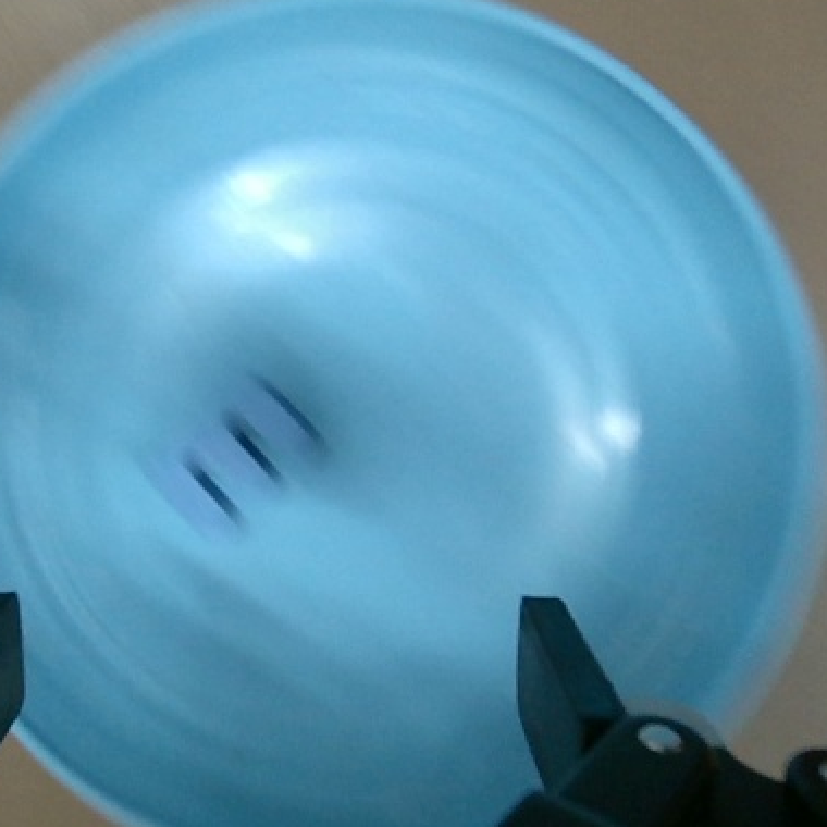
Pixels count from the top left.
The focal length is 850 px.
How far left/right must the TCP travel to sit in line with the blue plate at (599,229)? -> right: 71 mm
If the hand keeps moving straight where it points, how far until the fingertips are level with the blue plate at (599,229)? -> roughly 28 mm
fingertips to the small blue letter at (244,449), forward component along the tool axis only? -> roughly 36 mm
